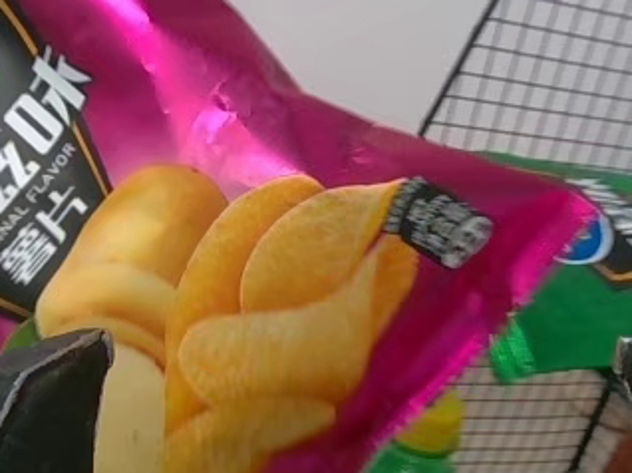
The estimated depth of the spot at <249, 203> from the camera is 14 centimetres.
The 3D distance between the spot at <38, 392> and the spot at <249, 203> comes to 7 centimetres.
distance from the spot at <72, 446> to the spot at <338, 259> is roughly 5 centimetres
